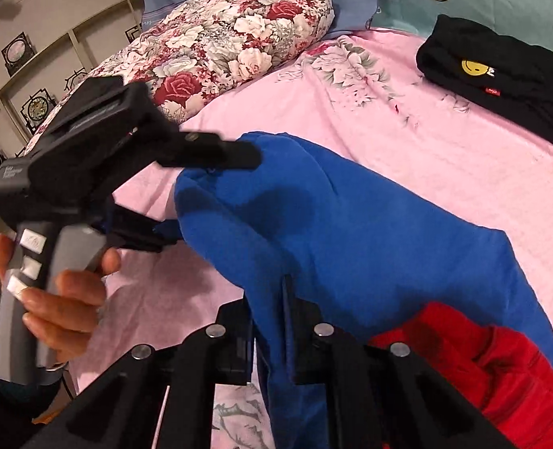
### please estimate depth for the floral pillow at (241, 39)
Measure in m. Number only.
0.357

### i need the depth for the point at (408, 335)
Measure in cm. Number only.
10.6

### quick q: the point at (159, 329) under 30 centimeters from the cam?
yes

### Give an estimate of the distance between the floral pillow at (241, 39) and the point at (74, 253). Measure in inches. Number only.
17.3

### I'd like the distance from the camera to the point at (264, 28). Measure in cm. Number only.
36.0

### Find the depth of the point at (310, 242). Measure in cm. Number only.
15.4

